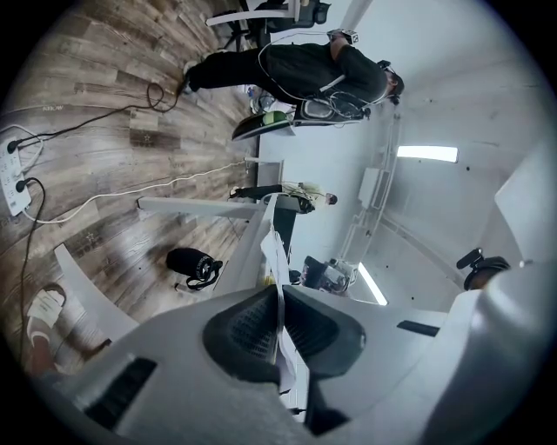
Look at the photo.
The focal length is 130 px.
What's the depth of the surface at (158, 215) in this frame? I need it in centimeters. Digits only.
67.2
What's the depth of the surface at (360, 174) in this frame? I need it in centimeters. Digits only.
306.0
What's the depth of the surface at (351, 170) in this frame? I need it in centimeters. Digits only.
305.2
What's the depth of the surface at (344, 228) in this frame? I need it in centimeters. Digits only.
370.3
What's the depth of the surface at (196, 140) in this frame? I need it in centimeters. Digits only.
90.5
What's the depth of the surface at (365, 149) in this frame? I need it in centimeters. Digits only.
278.8
